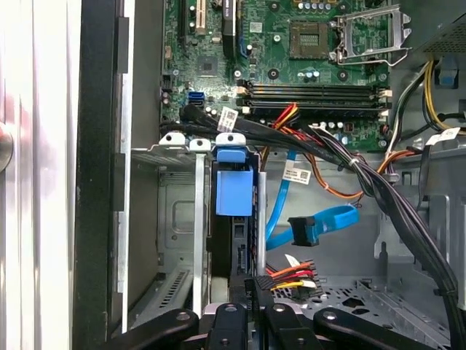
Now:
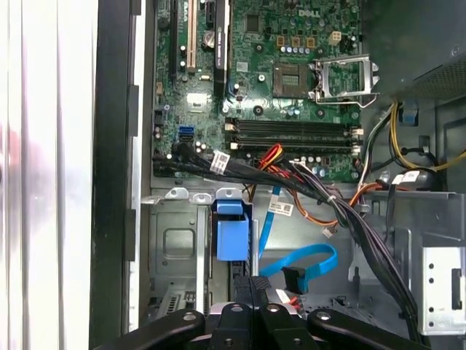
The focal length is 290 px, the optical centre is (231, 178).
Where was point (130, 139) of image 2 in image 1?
[119, 76]
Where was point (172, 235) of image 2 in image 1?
[181, 208]
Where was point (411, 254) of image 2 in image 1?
[449, 223]
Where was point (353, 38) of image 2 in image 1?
out of view
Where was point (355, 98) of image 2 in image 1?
[383, 56]
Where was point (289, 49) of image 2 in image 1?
[307, 6]
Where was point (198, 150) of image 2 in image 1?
[208, 115]
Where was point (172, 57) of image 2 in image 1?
[181, 19]
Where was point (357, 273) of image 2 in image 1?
[385, 250]
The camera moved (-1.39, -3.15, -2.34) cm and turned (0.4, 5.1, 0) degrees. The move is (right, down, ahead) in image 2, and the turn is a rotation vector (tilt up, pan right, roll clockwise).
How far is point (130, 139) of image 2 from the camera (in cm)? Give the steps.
Match in image 1: (119, 76)
Lens distortion: small
Corrected for the turn = (119, 76) rotated by (-0.4, -5.1, 0) degrees = (89, 74)
Shift in y = 74 - 139 = -65 px
Pixels from centre = 74 - 178 = -104 px
Depth = (focal length * move down - pixels from centre * move ahead) / shift = (290 * (-3.15) - (-104) * (-2.34)) / (-65) = (-913.5 - 243.36) / (-65) = -1156.86 / (-65) = 17.8 cm
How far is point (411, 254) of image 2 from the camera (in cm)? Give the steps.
Match in image 1: (449, 223)
Lens distortion: small
Corrected for the turn = (449, 223) rotated by (-0.4, -5.1, 0) degrees = (411, 222)
Shift in y = 222 - 254 = -32 px
Pixels from centre = 222 - 178 = 44 px
Depth = (focal length * move down - pixels from centre * move ahead) / shift = (290 * (-3.15) - 44 * (-2.34)) / (-32) = (-913.5 - (-102.96)) / (-32) = -810.54 / (-32) = 25.3 cm
